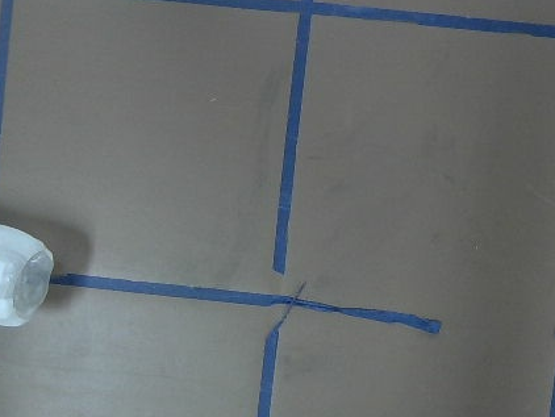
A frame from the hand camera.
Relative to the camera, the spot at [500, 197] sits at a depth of 19.0 inches.
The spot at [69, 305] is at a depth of 20.3 inches.
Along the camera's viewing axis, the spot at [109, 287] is 20.1 inches out.
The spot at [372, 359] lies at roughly 19.2 inches from the camera.
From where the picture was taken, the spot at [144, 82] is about 20.2 inches away.
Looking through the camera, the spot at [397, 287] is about 19.2 inches away.
